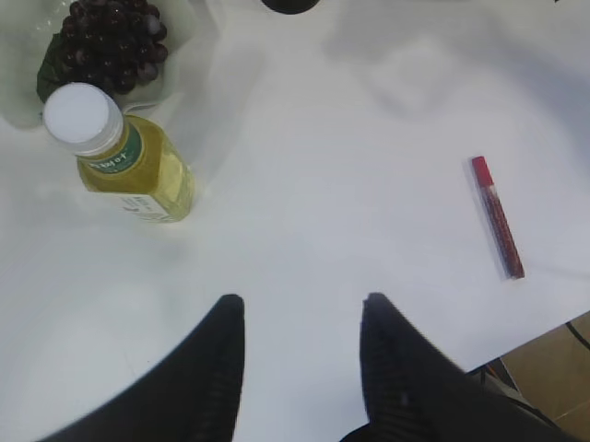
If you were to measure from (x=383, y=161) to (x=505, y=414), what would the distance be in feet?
1.40

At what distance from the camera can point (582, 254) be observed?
0.47 meters

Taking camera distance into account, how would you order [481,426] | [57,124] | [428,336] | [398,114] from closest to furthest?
[481,426]
[57,124]
[428,336]
[398,114]

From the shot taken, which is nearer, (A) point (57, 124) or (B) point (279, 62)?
(A) point (57, 124)

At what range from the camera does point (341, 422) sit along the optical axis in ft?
1.41

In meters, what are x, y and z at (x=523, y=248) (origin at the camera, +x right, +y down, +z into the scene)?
(0.234, 0.043, 0.470)

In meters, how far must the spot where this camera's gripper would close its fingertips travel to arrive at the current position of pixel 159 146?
0.26

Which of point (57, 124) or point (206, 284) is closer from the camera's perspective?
point (57, 124)

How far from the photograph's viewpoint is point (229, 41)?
0.51 meters

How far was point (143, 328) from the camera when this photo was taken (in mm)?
440

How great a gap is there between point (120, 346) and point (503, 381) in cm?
95.3

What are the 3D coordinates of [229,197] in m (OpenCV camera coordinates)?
(-0.068, -0.009, 0.469)

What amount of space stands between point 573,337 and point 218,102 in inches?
44.02

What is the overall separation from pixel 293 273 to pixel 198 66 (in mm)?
247

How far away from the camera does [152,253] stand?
17.89 inches

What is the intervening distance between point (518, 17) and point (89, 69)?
0.47 metres

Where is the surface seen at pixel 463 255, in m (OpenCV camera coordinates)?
(0.172, 0.051, 0.466)

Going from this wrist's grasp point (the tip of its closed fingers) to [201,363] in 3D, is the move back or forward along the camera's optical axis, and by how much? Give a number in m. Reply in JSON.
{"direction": "back", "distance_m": 0.037}

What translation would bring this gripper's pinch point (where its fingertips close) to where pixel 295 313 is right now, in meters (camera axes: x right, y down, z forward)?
(-0.002, 0.074, 0.327)

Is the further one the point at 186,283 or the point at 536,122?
the point at 536,122

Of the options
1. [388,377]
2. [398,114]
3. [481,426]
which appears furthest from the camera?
[398,114]

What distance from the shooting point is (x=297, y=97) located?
1.624 ft

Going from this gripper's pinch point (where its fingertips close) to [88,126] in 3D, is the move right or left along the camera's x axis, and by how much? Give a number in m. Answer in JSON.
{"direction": "left", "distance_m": 0.123}

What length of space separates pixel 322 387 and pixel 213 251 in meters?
0.17

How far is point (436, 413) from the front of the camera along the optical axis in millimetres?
68

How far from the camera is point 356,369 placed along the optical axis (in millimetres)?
439

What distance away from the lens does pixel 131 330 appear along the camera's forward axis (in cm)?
43.9
